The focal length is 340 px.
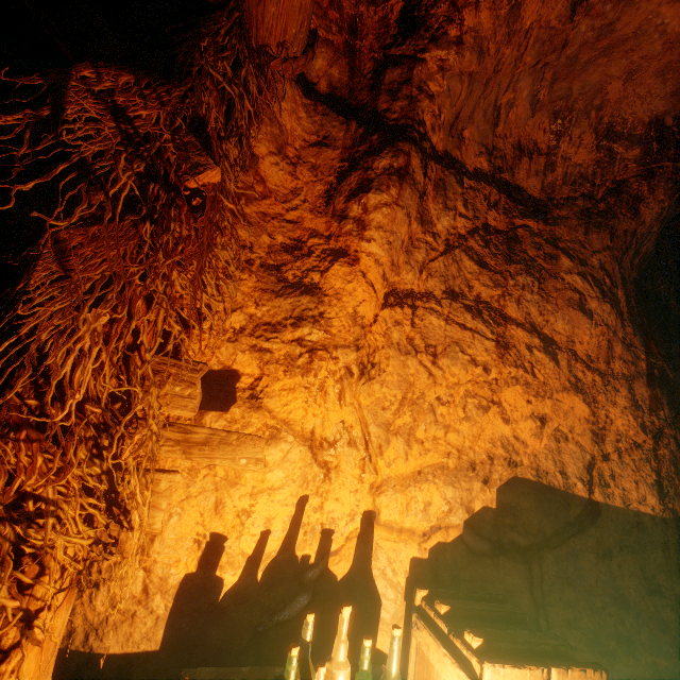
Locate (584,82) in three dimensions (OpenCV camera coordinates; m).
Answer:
(1.76, -1.86, 2.45)

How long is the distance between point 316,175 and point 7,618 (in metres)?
2.29

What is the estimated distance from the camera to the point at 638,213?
2.66m

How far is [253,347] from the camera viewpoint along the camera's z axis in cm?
194

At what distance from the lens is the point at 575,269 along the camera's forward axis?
2617 millimetres

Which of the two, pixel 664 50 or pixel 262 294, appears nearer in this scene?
pixel 262 294

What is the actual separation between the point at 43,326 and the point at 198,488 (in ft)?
3.69

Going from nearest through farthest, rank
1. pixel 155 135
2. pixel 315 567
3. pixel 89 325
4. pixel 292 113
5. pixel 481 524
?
pixel 89 325 → pixel 155 135 → pixel 292 113 → pixel 315 567 → pixel 481 524

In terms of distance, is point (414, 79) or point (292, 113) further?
point (292, 113)

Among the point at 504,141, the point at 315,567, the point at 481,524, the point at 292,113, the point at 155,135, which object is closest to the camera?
the point at 155,135

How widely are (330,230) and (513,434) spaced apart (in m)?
1.90

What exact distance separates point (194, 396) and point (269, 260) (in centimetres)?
88

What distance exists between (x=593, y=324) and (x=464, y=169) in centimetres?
154

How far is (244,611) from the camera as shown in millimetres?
1949

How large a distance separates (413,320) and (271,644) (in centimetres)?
220

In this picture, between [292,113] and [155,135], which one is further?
[292,113]

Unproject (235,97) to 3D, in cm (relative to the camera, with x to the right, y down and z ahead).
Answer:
(-47, -108, 151)

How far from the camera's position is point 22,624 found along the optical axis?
1060mm

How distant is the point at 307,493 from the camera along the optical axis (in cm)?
209

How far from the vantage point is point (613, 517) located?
246 cm

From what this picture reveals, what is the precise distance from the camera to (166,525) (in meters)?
1.77

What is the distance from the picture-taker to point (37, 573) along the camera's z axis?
3.58 feet

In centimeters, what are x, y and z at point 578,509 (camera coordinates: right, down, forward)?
(171, 122, 244)
